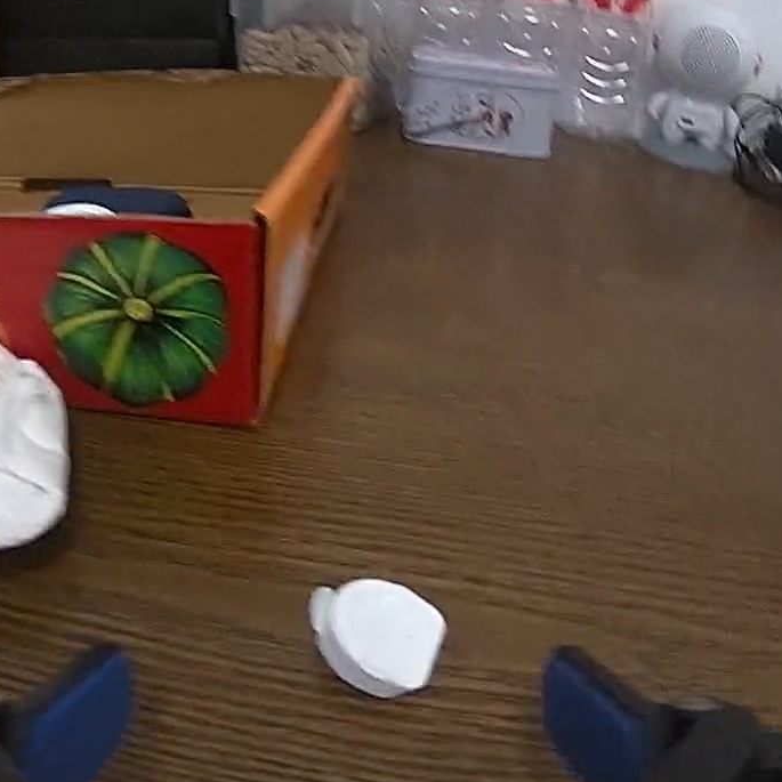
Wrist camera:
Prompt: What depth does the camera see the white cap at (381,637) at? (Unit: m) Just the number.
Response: 0.189

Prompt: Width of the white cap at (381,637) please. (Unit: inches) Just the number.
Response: 1.2

